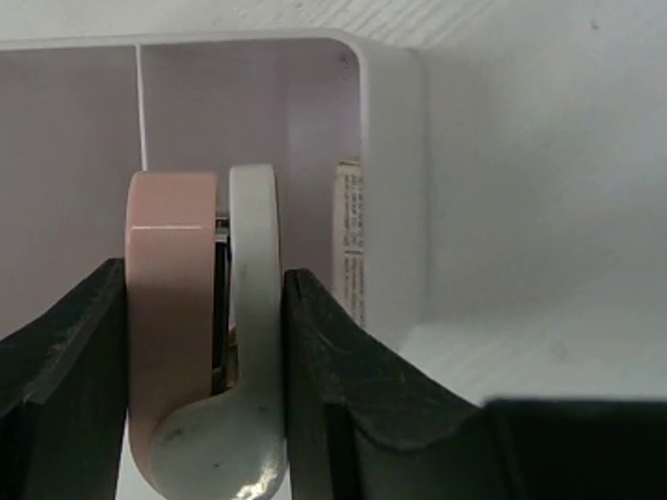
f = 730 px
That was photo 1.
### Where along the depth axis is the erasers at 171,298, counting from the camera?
131mm.

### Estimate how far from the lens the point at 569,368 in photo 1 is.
236mm.

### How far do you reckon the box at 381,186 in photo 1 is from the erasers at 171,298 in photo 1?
68mm.

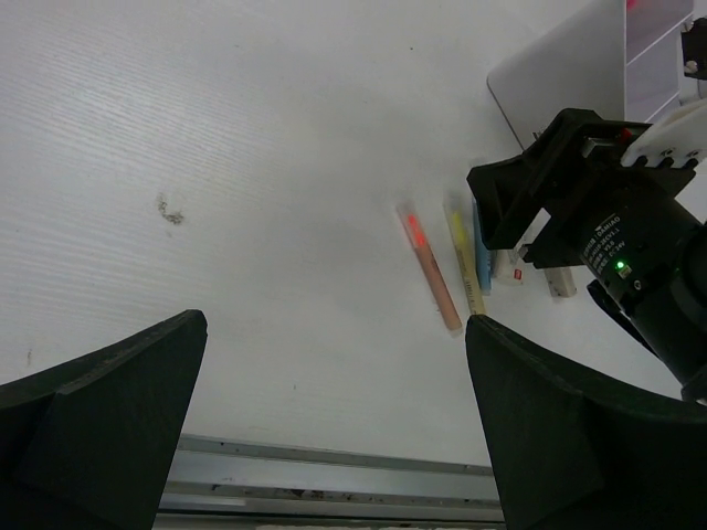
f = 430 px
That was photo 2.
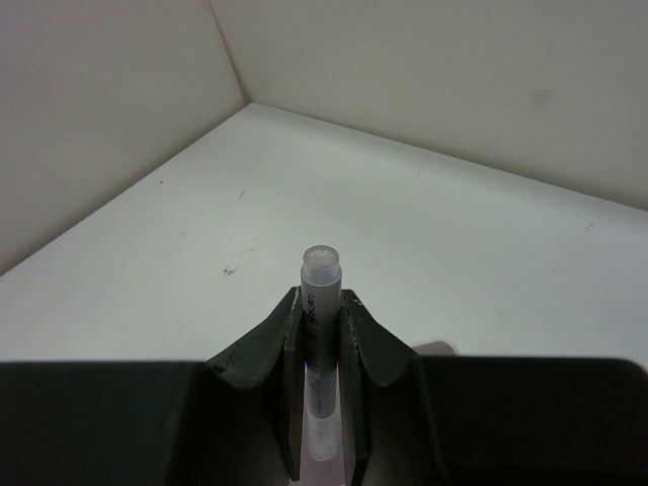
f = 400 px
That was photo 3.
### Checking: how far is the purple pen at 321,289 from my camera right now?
115mm.

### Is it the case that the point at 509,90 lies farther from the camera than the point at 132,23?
No.

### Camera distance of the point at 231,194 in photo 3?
547mm.

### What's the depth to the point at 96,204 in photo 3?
622mm.

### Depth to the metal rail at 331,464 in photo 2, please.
322mm.

